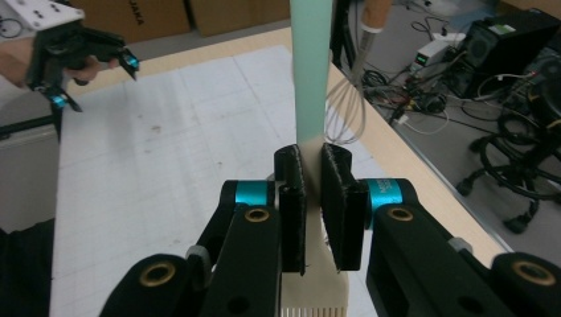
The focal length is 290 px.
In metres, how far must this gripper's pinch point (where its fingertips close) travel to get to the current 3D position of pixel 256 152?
0.40

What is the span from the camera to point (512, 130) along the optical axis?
1375 mm

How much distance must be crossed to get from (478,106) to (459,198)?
63.4 centimetres

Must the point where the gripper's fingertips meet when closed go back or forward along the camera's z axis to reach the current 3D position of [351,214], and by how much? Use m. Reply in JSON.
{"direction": "back", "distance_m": 0.035}

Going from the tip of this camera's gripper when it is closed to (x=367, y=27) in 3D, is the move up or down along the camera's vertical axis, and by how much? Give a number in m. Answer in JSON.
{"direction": "up", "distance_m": 0.121}

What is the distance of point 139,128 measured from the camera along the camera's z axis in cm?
54.3

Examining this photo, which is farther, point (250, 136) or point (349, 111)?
point (349, 111)

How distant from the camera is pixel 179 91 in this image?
23.91 inches

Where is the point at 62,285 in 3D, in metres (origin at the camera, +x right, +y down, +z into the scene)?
(-0.284, 0.168, 0.373)

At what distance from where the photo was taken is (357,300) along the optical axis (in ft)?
1.17

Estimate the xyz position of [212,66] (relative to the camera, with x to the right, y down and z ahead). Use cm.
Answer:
(-15.6, -21.0, 66.0)

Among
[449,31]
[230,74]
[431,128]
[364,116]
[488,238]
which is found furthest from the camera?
[449,31]

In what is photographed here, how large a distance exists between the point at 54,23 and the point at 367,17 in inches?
16.25

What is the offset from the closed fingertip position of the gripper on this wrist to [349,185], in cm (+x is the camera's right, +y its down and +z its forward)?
(1.0, 0.1, -3.4)

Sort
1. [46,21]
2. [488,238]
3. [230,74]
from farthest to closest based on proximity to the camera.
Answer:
[230,74]
[488,238]
[46,21]

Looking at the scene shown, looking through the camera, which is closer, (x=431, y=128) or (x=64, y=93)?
(x=64, y=93)

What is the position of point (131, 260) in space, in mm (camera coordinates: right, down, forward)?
(-204, 141, 392)

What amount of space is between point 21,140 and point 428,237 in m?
1.79

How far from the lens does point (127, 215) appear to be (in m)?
0.43

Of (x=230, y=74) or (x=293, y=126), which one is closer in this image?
(x=293, y=126)

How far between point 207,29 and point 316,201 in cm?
204.9

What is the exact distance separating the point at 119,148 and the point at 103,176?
0.199 ft

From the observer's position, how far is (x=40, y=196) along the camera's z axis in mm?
1163

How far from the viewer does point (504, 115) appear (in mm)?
1412

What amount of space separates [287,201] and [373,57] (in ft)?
6.31

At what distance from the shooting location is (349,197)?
0.249 feet

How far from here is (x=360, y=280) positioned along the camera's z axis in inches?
14.66
